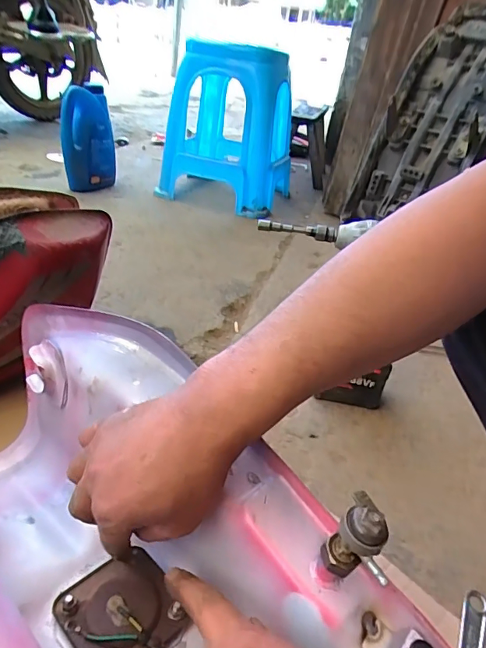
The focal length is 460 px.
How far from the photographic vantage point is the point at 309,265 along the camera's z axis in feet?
3.980

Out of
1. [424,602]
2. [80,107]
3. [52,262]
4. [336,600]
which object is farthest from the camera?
[80,107]

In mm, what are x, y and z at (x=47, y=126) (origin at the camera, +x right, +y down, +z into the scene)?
(-1037, -1049, 2441)

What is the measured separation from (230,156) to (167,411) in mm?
1647

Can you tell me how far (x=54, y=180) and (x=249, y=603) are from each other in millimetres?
1560

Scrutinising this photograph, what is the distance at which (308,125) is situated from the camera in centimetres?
186.7

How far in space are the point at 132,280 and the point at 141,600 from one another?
0.729 metres

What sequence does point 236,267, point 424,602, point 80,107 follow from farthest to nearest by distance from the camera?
point 80,107 > point 236,267 > point 424,602

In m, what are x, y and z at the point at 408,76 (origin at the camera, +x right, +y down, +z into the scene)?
(0.441, -0.659, 1.224)

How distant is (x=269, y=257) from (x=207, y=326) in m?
0.410

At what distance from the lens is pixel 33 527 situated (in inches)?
15.40

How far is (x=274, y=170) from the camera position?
1.605 meters

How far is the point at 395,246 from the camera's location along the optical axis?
29.0 centimetres

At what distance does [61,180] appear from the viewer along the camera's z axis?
5.064 ft

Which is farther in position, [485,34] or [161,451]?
[485,34]

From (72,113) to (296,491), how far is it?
4.663 ft

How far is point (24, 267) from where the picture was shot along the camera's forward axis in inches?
22.48

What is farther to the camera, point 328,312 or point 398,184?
point 398,184

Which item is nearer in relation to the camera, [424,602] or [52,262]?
[424,602]

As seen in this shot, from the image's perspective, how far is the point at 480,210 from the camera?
280 millimetres

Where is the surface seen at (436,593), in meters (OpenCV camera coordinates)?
(0.207, 0.288, 0.490)

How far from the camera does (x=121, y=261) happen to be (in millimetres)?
1064

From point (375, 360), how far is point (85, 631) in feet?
0.907
